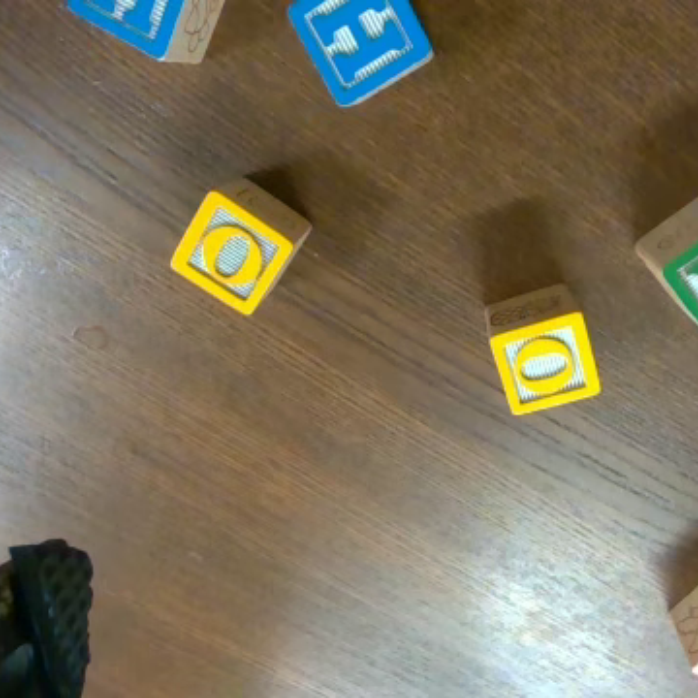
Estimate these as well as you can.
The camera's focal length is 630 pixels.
the cube near (245, 235) real width	3.1 cm
the cube near (245, 235) z distance from camera	19.5 cm
